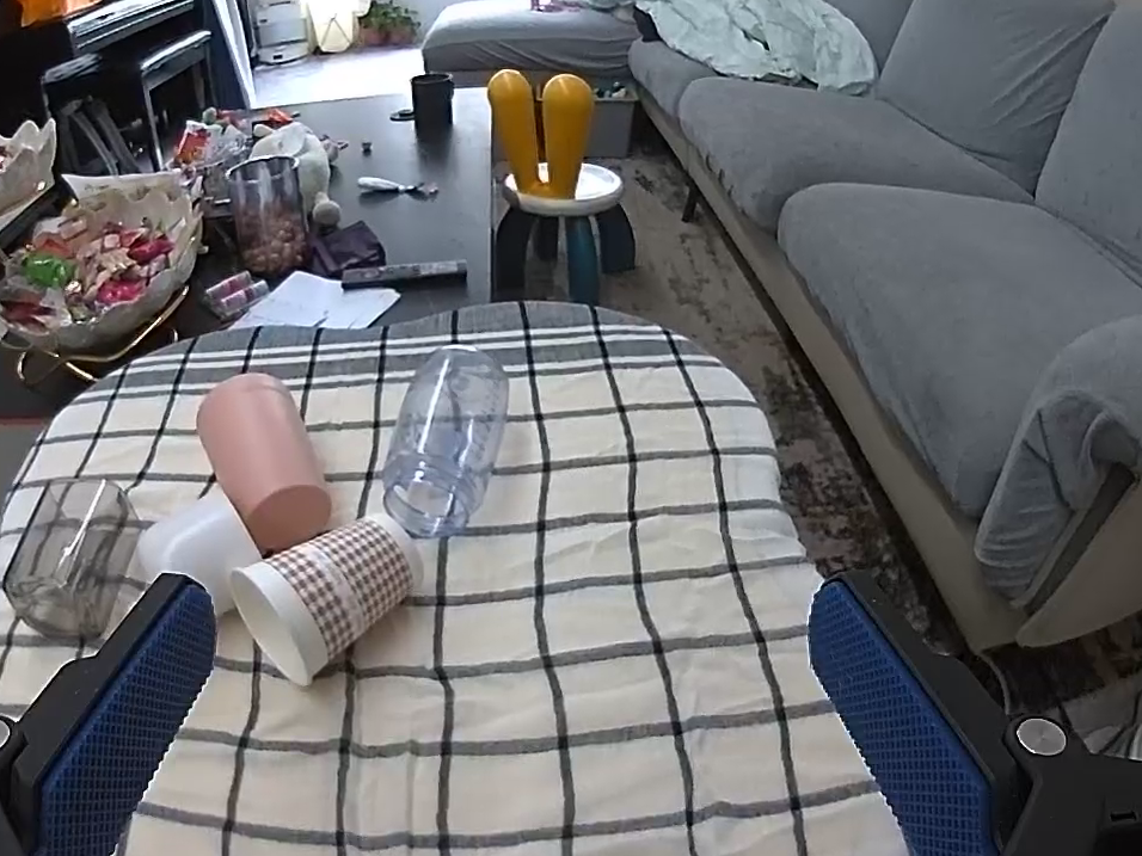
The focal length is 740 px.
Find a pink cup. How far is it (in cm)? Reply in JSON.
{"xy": [251, 432], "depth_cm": 44.5}
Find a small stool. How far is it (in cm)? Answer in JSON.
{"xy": [530, 216], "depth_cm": 154.7}
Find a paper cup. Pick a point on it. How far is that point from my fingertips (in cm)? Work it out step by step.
Where the fingertips would meet: at (516, 576), depth ≈ 12.9 cm
Paper cup: at (305, 604), depth ≈ 34.3 cm
Forward = object depth - fingertip depth = 34.3 - 12.9 = 21.4 cm
Right of the fingertips ≈ -10.3 cm
Down from the fingertips ≈ 7.8 cm
Total distance = sqrt(forward^2 + right^2 + down^2) = sqrt(21.4^2 + (-10.3)^2 + 7.8^2) = 25.0 cm
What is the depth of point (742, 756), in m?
0.322
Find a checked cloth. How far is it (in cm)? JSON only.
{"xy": [576, 836], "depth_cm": 29.4}
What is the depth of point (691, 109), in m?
1.643
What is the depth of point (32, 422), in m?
0.705
